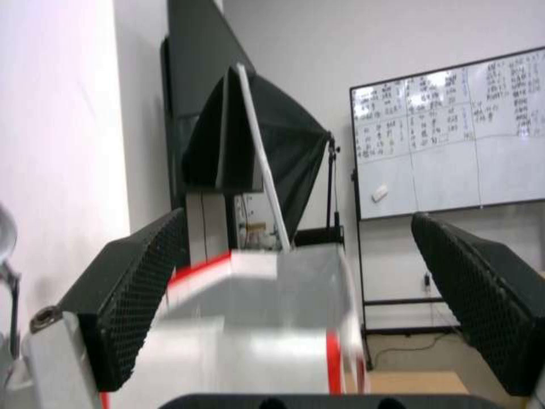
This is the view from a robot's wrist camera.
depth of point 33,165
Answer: 0.901 meters
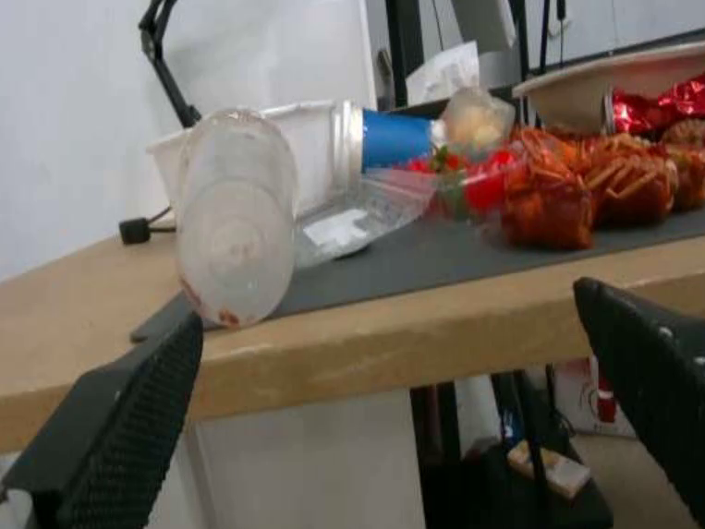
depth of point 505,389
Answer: 1.512 meters
